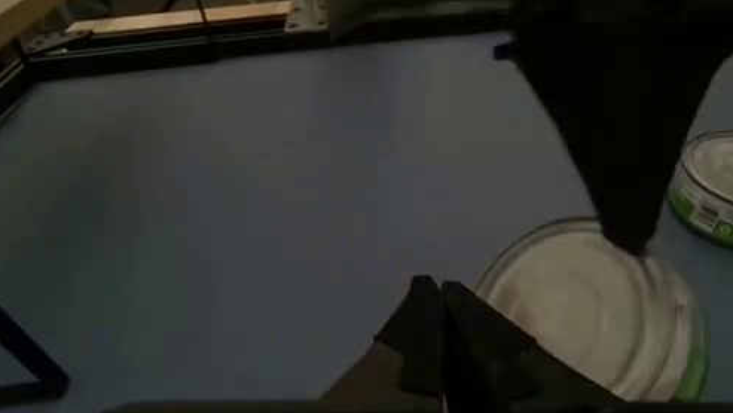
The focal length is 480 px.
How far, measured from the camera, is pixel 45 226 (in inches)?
14.12

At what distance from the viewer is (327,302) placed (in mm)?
274

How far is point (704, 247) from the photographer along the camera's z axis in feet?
0.88

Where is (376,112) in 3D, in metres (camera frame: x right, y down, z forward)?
(0.010, -0.083, 0.430)

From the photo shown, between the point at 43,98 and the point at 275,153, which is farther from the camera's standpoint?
the point at 43,98

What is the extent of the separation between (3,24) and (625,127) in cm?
28.1

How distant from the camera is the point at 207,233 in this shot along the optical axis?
1.090ft

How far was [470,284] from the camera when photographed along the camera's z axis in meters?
0.27

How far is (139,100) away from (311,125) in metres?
0.20

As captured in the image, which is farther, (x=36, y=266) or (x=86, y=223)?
(x=86, y=223)

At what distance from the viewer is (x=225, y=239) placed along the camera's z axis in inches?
12.78

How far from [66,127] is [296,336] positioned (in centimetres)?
35.3

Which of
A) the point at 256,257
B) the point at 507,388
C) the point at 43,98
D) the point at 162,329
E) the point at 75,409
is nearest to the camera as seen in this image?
the point at 507,388

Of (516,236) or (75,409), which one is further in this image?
(516,236)

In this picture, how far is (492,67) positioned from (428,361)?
0.45m

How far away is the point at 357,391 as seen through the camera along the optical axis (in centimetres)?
6.0

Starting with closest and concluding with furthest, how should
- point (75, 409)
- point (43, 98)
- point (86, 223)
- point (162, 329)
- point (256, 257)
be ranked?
1. point (75, 409)
2. point (162, 329)
3. point (256, 257)
4. point (86, 223)
5. point (43, 98)

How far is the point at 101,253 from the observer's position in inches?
12.99

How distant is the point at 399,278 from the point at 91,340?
174mm

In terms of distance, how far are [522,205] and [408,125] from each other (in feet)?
0.44

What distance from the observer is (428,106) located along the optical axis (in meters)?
0.43

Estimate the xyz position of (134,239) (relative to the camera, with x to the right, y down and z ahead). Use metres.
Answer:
(-0.156, 0.023, 0.336)

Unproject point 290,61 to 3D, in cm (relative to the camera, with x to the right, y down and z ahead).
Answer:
(-8.1, -15.7, 53.6)
